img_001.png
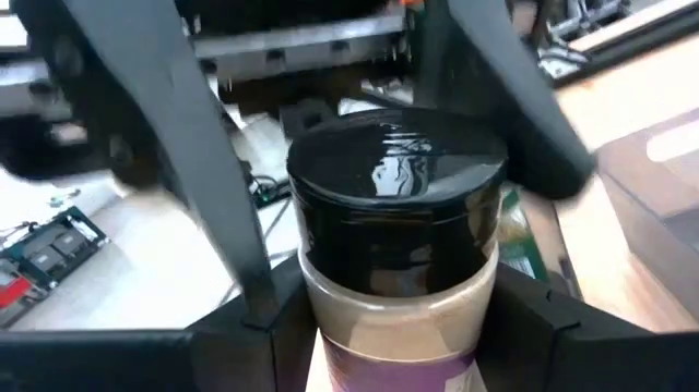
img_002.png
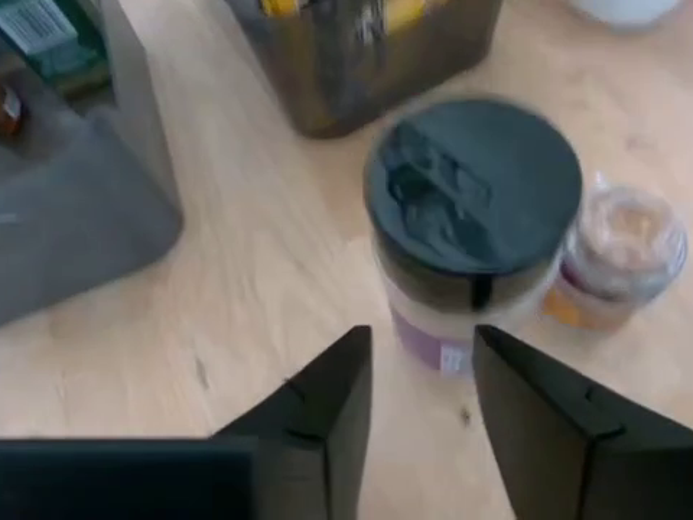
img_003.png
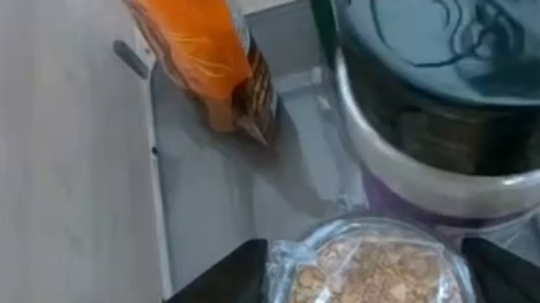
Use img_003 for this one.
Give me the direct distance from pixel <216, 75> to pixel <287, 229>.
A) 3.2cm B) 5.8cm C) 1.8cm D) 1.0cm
B)
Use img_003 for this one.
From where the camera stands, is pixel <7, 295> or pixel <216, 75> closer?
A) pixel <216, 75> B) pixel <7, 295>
A)
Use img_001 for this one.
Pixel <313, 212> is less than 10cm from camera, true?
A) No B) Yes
B)
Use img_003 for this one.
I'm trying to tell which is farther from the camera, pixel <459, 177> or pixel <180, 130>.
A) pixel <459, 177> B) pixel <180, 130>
B)
